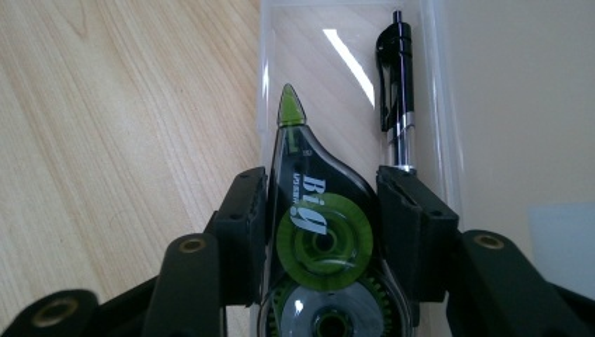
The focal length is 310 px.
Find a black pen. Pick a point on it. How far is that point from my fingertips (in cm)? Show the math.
Where the fingertips would meet: pixel (321, 186), depth ≈ 11.2 cm
Black pen: pixel (395, 77), depth ≈ 13.5 cm
Ahead = object depth − fingertip depth = 13.5 − 11.2 = 2.3 cm
Right of the fingertips ≈ 3.5 cm
Down from the fingertips ≈ -4.7 cm
Distance = √(ahead² + right² + down²) = √(2.3² + 3.5² + (-4.7)²) = 6.3 cm
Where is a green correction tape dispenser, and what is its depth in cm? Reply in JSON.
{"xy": [306, 164], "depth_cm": 9.1}
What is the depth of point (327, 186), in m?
0.089
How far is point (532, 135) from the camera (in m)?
0.135
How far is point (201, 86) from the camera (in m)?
0.147
